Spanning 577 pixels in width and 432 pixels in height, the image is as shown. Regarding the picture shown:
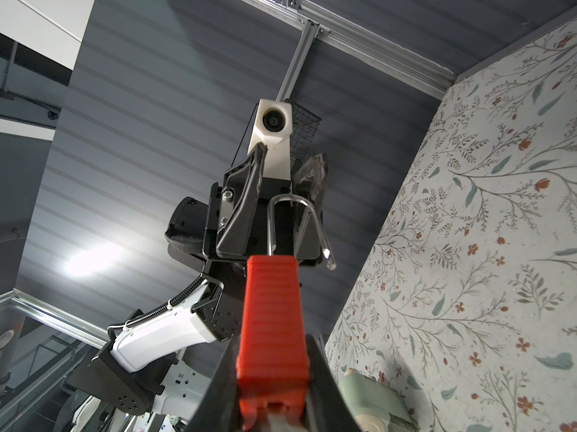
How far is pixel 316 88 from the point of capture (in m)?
0.654

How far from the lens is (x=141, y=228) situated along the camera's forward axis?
2.246 ft

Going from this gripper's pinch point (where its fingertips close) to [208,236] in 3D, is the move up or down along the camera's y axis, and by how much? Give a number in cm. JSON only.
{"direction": "up", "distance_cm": 3.3}

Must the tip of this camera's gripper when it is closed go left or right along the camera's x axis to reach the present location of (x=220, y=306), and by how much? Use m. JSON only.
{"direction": "left", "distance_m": 0.073}

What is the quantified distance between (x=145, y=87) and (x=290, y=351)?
2.546ft

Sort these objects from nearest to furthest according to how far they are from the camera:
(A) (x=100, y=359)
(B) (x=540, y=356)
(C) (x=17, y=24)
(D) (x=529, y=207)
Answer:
(B) (x=540, y=356) < (D) (x=529, y=207) < (A) (x=100, y=359) < (C) (x=17, y=24)

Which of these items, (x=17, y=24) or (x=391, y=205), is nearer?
(x=391, y=205)

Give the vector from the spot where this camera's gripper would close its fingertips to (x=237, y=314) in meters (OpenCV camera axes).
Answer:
(-0.054, 0.059, 0.187)

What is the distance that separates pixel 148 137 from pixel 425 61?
752 mm

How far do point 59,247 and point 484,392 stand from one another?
0.981 metres

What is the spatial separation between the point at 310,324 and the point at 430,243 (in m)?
0.438

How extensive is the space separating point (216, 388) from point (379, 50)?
2.480 feet

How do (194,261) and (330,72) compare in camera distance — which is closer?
(194,261)

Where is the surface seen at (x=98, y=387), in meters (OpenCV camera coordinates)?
(-0.295, 0.249, 0.362)

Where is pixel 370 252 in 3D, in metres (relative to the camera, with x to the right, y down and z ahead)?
(0.213, 0.090, 0.655)

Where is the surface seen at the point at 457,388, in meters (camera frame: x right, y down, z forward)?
(0.201, 0.194, 0.307)

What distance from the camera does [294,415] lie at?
7.1 centimetres

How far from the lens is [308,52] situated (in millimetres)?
639

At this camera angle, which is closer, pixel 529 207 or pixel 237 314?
pixel 237 314

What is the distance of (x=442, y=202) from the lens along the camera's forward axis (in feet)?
1.524

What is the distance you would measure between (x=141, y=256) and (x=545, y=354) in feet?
2.674

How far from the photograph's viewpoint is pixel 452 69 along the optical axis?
0.612 metres

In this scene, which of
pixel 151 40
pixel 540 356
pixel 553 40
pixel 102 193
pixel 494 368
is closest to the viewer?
pixel 540 356

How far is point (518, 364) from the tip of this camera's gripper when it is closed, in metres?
0.303

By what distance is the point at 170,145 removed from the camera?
656 mm

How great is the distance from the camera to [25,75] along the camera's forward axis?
1.747 meters

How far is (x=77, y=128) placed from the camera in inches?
25.01
